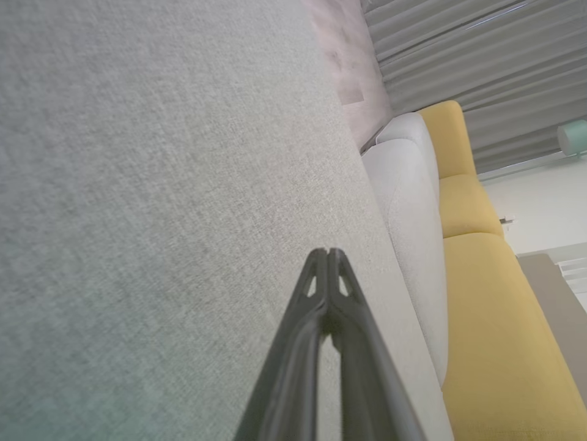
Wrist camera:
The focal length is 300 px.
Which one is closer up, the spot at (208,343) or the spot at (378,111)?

spot at (208,343)

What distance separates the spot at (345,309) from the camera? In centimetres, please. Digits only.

7.3

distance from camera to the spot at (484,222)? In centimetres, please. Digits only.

159.2

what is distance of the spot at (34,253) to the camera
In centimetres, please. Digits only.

9.4

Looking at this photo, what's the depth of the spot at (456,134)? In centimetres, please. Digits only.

246.1

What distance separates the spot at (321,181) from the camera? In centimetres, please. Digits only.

24.6

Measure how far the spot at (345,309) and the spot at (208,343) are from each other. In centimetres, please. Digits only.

8.1

